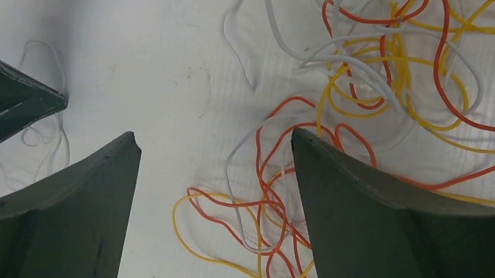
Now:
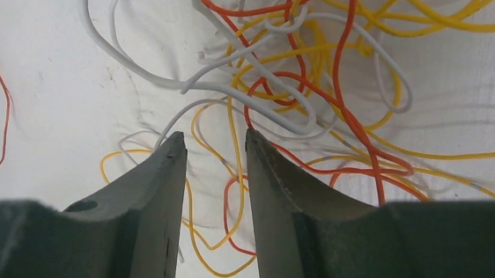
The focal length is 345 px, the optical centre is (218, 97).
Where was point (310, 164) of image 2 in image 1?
hidden
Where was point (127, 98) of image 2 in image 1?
[197, 97]
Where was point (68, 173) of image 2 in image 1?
hidden
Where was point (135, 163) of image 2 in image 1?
[177, 162]
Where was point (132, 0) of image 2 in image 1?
[239, 15]
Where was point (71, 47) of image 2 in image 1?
[161, 45]
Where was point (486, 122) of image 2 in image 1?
out of view
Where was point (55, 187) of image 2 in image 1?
hidden
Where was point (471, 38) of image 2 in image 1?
out of view
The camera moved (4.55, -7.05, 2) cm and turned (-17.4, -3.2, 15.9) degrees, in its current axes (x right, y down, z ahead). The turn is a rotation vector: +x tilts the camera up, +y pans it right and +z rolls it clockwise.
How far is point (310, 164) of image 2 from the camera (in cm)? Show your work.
Same point in image 1: hidden, so can't triangulate
Estimated depth ≈ 16.4 cm
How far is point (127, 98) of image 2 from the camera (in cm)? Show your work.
Same point in image 1: (197, 97)
Lens distortion: small
With the camera's turn undone = (197, 97) rotated by (17.4, 3.2, -15.9) degrees = (202, -6)
Disparity in y = -6 - 98 = -104 px
Pixels from centre = -6 - 97 = -103 px
Depth = (focal length * move down - pixels from centre * move ahead) / disparity = (345 * (-7.05) - (-103) * 2) / (-104) = (-2432.25 - (-206)) / (-104) = -2226.25 / (-104) = 21.4 cm
